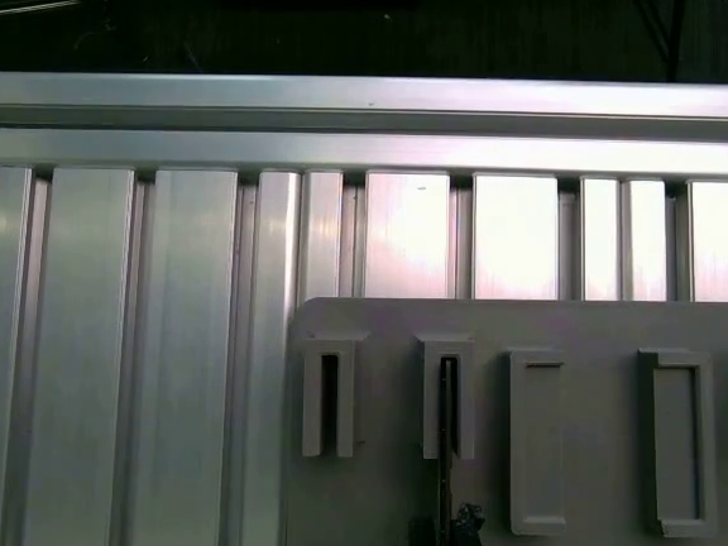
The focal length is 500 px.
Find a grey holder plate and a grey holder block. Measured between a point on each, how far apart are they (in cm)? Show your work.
Grey holder plate: at (614, 436), depth ≈ 17.2 cm
Grey holder block: at (676, 392), depth ≈ 16.6 cm
Gap in the image plane ≈ 2.4 cm
Depth gap = 17.2 − 16.6 = 0.6 cm
Total distance = √(gap in the image plane² + depth gap²) = √(2.4² + 0.6²) = 2.5 cm
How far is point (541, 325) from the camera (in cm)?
17.3
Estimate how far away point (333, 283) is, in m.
0.180
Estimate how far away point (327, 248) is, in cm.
18.1
